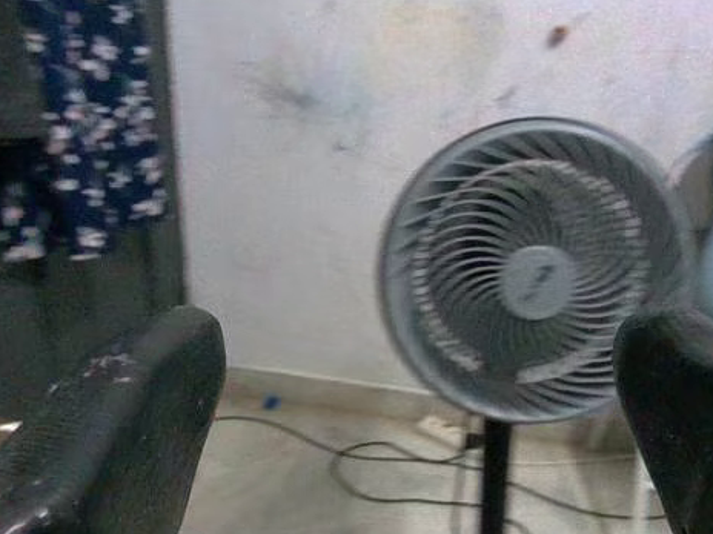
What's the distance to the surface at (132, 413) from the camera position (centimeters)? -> Looks like 6.7 centimeters.
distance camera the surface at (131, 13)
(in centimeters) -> Approximately 95.9 centimeters.
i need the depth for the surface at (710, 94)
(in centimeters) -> Around 107.8 centimeters.
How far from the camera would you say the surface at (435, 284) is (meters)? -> Somewhere near 0.526 meters.
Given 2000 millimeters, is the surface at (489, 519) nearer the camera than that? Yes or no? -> yes
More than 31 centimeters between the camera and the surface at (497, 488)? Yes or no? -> yes
